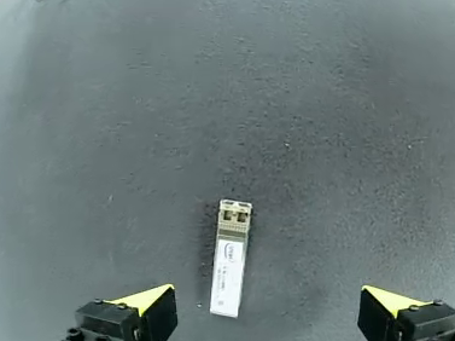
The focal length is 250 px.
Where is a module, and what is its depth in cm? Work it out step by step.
Location: (231, 275)
Opposite edges: (213, 257), (245, 260)
Span in pixels = √((245 - 213)² + (260 - 257)²) = 32 px
Actual span ≈ 1.4 cm
Distance = focal length × actual span / span in pixels = 250 × 1.4 / 32 = 10.9 cm
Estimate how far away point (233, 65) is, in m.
0.120
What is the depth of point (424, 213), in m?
0.120
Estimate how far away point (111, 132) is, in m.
0.120
